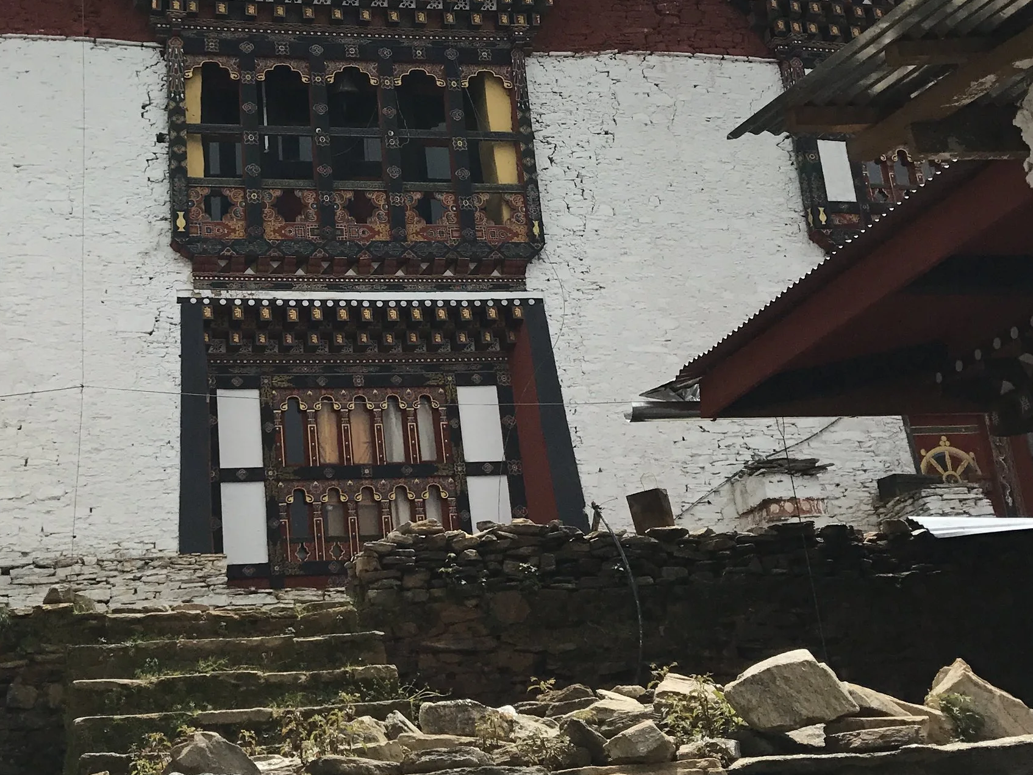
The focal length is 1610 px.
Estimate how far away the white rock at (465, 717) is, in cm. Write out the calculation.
Opposite edges: (418, 717), (512, 718)
Actual size: about 36.2 cm
Size in pixels = sqrt((512 - 418)^2 + (718 - 717)^2) = 94 px
Distance = focal length * actual size / size in pixels = 1610 * 36.2 / 94 = 620.0 cm
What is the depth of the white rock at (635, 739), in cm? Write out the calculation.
Opposite edges: (604, 746), (675, 746)
Actual size: about 23.8 cm
Size in pixels = 675 - 604 = 71 px
Distance = focal length * actual size / size in pixels = 1610 * 23.8 / 71 = 539.7 cm
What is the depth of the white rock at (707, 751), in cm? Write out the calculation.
Opposite edges: (677, 751), (738, 754)
Actual size: about 21.2 cm
Size in pixels = sqrt((738 - 677)^2 + (754 - 751)^2) = 61 px
Distance = focal length * actual size / size in pixels = 1610 * 21.2 / 61 = 559.5 cm
